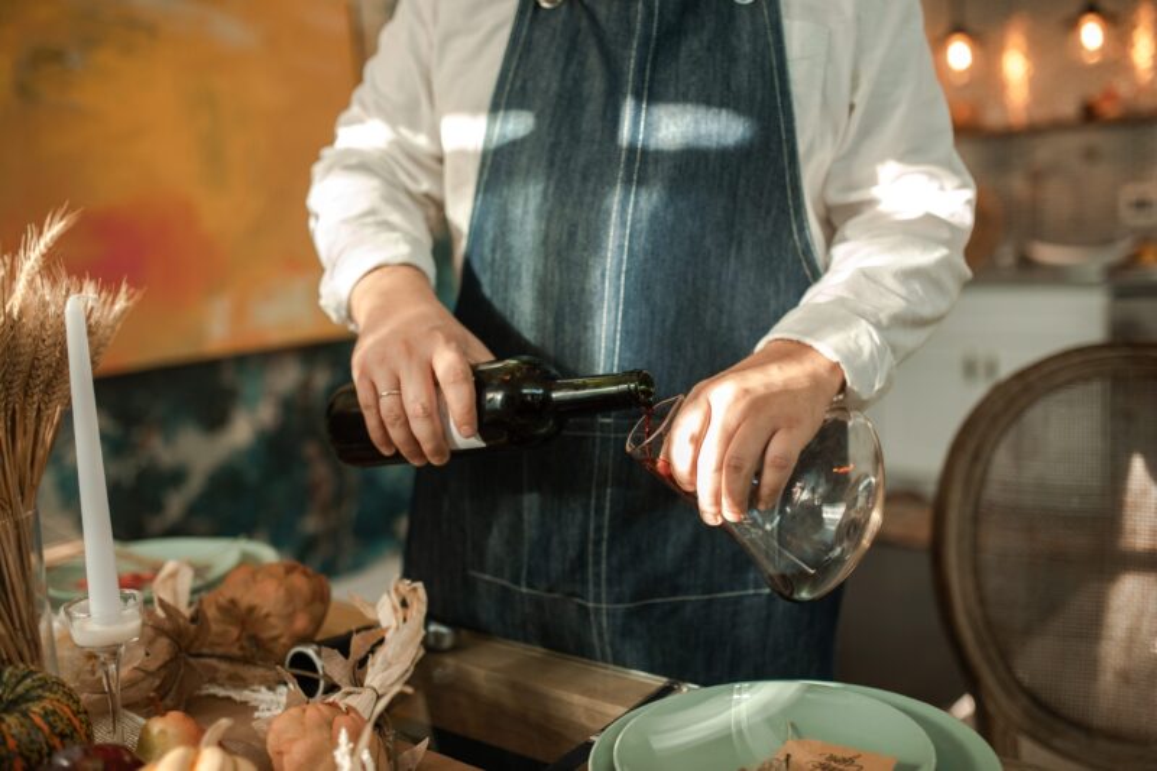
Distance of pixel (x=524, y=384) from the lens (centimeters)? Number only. 145.6
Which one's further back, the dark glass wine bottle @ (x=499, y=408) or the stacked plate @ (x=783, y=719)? dark glass wine bottle
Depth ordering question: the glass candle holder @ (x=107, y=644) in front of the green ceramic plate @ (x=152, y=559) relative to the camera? yes
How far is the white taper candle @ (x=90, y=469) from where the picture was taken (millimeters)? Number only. 1124
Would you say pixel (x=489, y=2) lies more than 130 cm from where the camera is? yes
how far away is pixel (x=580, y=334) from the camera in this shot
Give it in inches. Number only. 63.4
